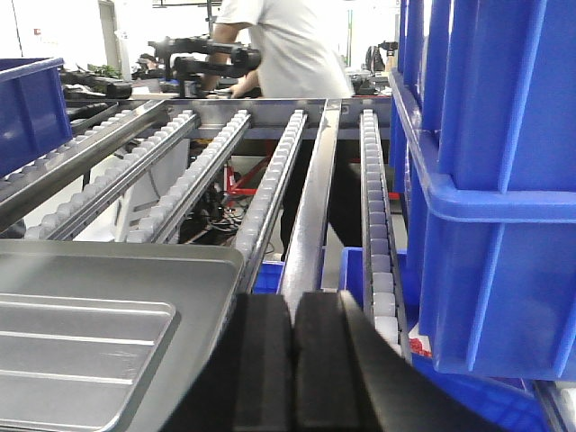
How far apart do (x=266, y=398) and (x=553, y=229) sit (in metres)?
0.275

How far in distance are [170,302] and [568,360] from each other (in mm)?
327

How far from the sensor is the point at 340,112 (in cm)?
110.5

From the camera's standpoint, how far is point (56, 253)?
52.2cm

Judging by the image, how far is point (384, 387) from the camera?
0.243 ft

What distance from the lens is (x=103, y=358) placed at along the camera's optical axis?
1.160ft

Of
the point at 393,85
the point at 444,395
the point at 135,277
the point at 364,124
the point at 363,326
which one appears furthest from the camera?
the point at 364,124

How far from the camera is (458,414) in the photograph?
6.8cm

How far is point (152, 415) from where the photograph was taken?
298mm

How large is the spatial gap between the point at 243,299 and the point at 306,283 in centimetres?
35.8

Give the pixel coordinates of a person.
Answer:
[279, 45]

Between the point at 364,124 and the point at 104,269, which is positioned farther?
the point at 364,124

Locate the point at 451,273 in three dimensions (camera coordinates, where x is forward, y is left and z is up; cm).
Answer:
(31.6, -11.5, -5.1)

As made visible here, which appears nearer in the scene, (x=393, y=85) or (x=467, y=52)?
(x=467, y=52)

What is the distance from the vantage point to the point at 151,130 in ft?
3.533

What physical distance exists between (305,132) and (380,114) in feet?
0.653

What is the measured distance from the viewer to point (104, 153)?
0.901 m

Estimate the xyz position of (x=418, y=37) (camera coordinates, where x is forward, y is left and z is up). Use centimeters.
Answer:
(58.2, -16.9, 21.4)
